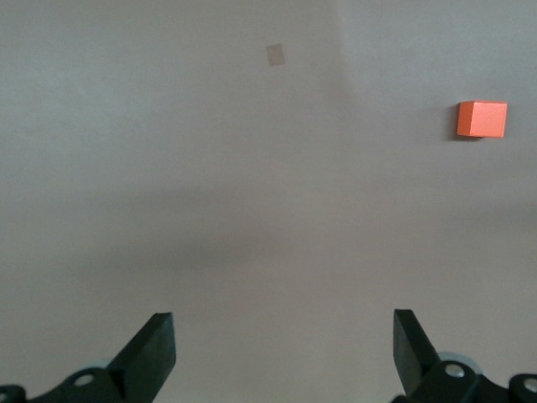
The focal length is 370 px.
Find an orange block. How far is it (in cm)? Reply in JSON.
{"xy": [481, 118], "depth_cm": 51.3}
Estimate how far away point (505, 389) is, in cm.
10.3
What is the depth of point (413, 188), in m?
0.58
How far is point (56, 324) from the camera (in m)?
0.61
